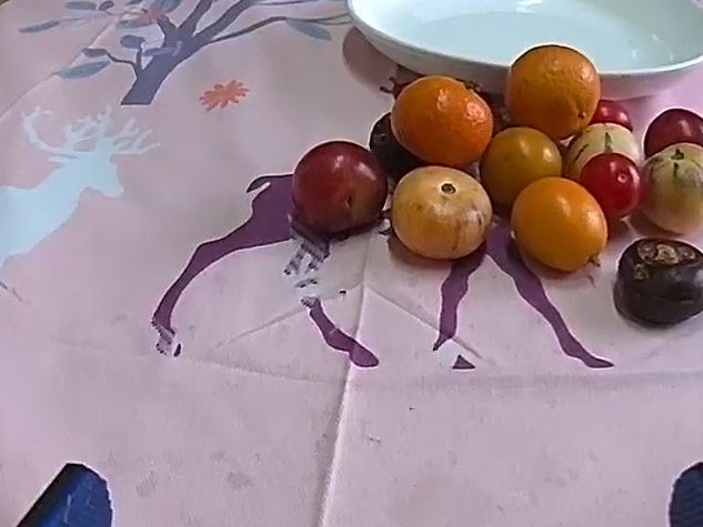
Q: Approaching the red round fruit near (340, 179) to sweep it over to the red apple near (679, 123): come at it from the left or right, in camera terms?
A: left
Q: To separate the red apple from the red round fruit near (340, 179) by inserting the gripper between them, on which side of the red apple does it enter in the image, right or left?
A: left
